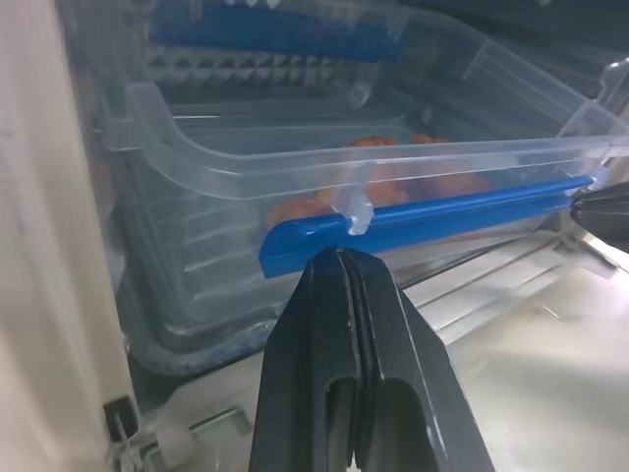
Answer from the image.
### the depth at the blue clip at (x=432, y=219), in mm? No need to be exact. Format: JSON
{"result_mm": 129}

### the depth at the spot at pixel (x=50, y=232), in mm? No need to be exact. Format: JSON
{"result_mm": 73}

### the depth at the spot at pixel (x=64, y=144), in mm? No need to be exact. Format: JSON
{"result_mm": 69}

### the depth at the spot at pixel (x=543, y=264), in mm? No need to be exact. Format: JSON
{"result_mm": 251}

